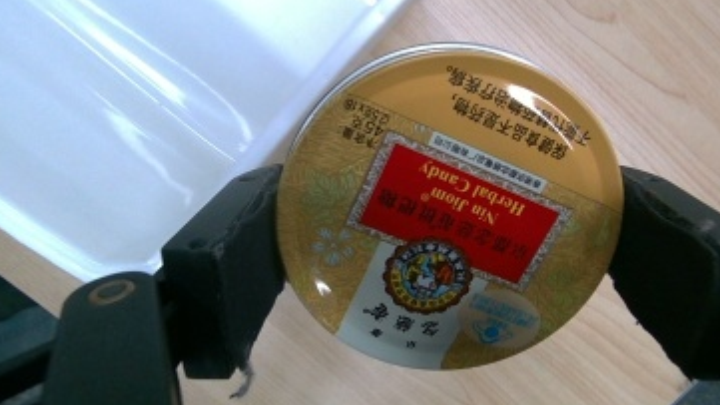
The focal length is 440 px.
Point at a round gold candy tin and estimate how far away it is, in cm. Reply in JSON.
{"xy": [447, 218], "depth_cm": 8.0}
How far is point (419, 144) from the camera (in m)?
0.076
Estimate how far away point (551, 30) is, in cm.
24.5
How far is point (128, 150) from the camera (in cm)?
23.5
